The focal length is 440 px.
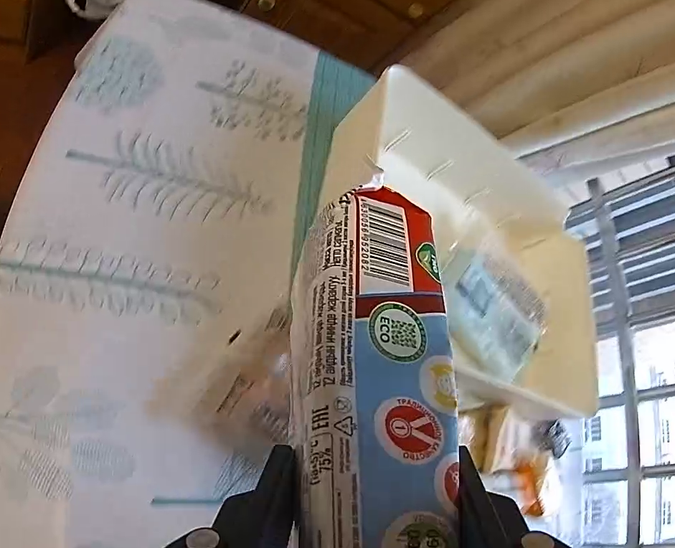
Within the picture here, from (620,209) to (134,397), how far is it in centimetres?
76.5

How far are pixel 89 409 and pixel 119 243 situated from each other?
0.106m

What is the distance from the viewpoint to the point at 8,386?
0.635 feet

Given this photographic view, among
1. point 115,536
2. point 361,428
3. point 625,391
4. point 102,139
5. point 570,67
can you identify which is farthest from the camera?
point 625,391

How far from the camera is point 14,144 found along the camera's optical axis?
80.4 cm

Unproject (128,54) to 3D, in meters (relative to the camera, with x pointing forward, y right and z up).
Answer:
(0.307, -0.173, 0.190)

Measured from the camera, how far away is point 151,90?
0.310m

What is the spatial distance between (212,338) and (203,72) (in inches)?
9.10

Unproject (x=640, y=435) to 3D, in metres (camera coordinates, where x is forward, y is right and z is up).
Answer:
(0.504, 0.447, -0.220)

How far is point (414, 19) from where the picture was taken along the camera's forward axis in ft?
2.731

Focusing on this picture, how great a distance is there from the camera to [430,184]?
463 millimetres

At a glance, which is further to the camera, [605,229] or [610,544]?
[605,229]

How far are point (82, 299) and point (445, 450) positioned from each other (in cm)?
23.2

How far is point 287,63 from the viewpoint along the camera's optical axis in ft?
1.330

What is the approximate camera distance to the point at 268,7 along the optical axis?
2.687ft

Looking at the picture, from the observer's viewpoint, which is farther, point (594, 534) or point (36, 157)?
point (594, 534)

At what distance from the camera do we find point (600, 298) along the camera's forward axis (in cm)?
63.3
